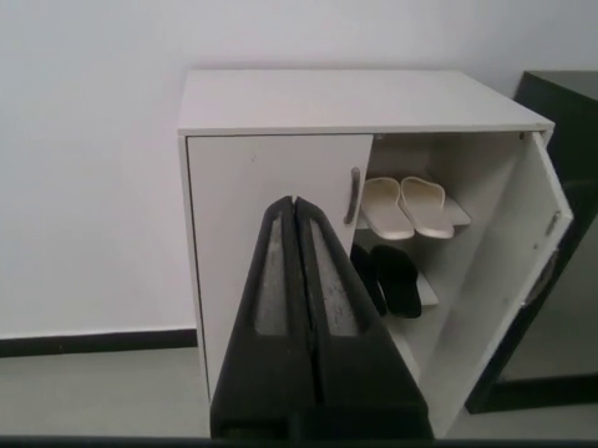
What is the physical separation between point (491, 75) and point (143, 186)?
0.678 metres

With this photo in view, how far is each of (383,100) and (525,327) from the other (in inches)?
20.17

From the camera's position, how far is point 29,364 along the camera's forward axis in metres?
0.954

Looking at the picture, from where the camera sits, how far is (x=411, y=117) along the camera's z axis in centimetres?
53.3

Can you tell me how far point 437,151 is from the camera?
0.822m

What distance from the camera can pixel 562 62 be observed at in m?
0.792

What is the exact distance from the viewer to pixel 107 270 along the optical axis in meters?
0.863

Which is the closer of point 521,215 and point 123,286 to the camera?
point 521,215

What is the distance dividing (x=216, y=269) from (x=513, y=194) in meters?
0.441

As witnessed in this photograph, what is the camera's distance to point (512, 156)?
2.021 ft

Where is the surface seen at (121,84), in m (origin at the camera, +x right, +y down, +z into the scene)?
(-0.297, -0.234, 0.654)

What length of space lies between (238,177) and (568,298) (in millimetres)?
634

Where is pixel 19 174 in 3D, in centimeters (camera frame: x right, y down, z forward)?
(-51.8, -9.1, 70.5)

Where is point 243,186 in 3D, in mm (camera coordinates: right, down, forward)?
(-71, -48, 510)

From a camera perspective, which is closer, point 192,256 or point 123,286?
point 192,256

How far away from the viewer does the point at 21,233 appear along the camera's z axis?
30.36 inches

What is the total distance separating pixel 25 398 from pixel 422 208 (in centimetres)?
98.1

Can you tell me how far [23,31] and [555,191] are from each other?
78.4cm

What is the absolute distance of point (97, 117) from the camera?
67.7 centimetres

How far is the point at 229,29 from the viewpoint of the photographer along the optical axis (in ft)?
2.113
